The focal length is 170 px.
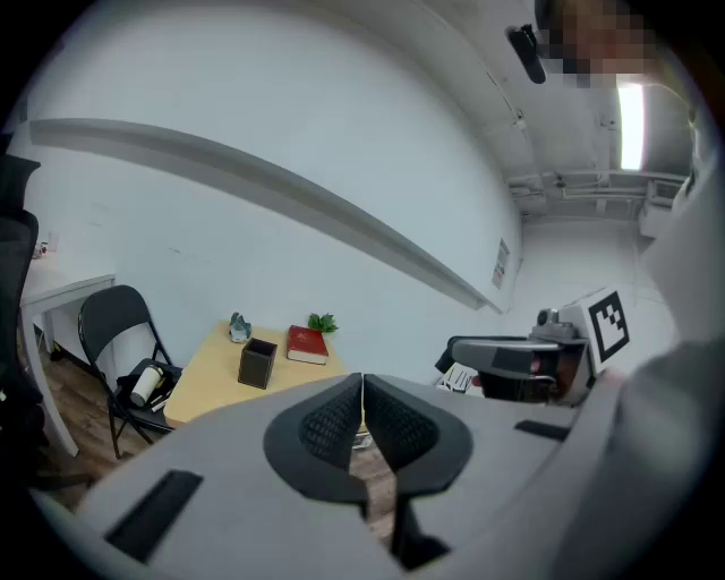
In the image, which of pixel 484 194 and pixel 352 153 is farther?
pixel 484 194

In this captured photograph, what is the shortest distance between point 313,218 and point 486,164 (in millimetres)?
1967

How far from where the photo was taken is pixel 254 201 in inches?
27.77

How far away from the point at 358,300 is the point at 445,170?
1.188 m

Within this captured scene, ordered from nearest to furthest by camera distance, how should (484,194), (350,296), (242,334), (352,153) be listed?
(242,334) → (352,153) → (350,296) → (484,194)

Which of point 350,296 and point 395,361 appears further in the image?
point 395,361

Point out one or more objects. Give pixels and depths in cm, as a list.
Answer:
- pen holder (257, 364): 42.2 cm

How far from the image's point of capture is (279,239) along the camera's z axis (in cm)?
80.3

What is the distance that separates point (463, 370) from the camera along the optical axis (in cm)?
184.8

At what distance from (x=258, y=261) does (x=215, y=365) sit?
0.525 meters

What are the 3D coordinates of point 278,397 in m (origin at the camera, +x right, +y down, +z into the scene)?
(-0.044, 0.056, 0.074)

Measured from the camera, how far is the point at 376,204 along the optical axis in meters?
0.847

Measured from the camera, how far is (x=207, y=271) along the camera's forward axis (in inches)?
26.10

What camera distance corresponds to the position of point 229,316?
2.447 ft

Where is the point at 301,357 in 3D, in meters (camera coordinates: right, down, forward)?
(-0.260, 0.290, 0.678)

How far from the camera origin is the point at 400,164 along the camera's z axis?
0.882 m

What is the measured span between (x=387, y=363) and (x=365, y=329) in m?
0.412

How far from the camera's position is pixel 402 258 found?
1190 mm
